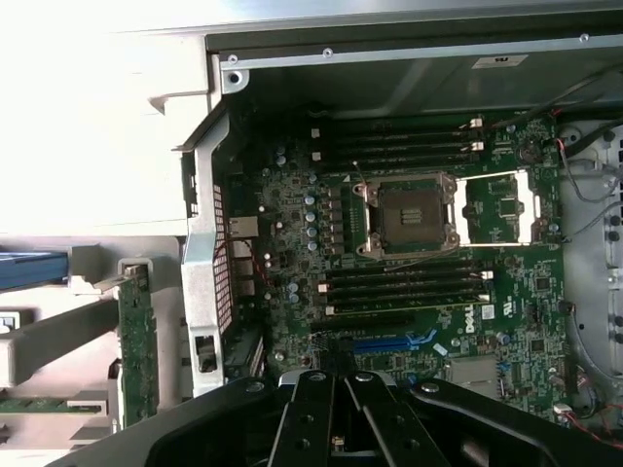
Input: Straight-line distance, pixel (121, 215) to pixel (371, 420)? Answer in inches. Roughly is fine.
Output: Roughly 14 inches in a straight line.
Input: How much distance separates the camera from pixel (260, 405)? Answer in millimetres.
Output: It's roughly 96 millimetres from the lens.
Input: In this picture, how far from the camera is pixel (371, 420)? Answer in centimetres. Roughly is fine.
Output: Roughly 9 centimetres from the viewpoint.
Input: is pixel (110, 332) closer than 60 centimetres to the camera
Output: Yes
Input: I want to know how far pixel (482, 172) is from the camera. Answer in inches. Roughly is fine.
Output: Pixel (482, 172) sits about 14 inches away.
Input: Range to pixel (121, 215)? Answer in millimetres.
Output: Around 369 millimetres.
